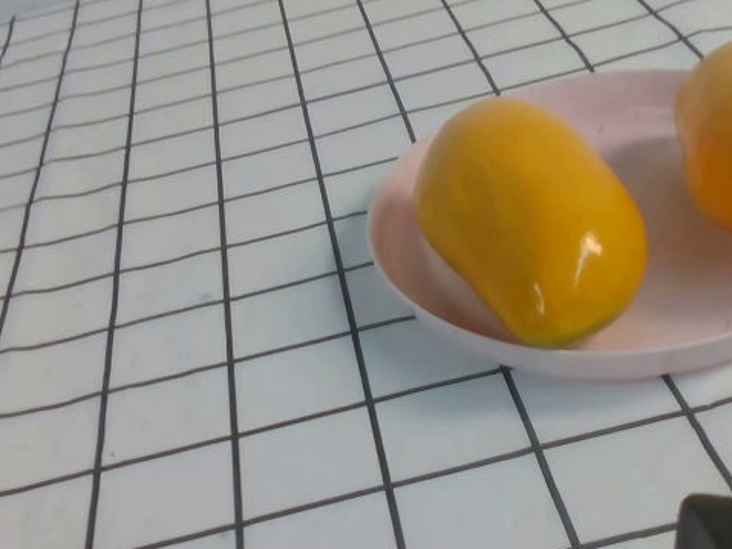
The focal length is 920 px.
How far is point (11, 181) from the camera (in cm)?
48.6
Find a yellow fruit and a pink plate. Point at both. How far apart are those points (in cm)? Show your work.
Yellow fruit: at (522, 209), depth ≈ 29.0 cm
Pink plate: at (720, 295), depth ≈ 31.7 cm
Offset in the image plane ≈ 7.5 cm
Depth offset = 31.7 − 29.0 = 2.7 cm
Total distance = √(offset in the image plane² + depth offset²) = √(7.5² + 2.7²) = 8.0 cm
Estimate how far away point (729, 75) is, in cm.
31.9
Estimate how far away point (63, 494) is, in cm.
31.1
